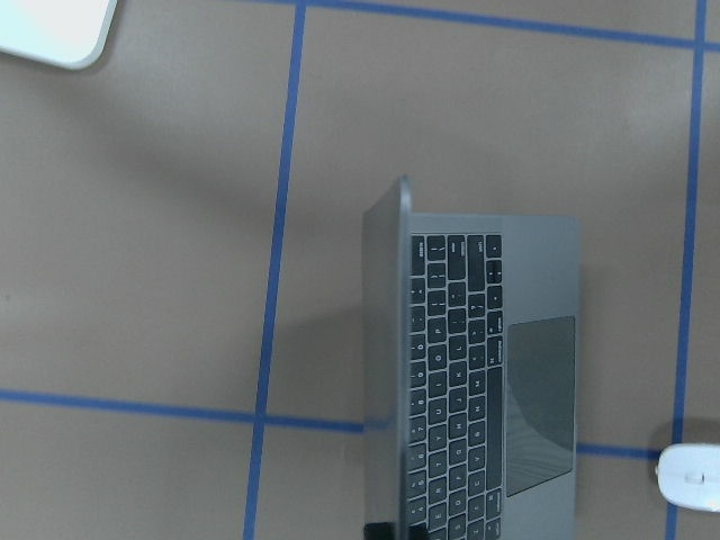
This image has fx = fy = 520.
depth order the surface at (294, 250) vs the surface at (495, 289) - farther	the surface at (294, 250)
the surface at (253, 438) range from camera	45.8 centimeters
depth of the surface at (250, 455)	45.7 centimeters
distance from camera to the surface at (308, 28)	47.6 centimeters
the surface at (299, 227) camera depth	46.7 centimeters
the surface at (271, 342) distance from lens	46.2 centimeters
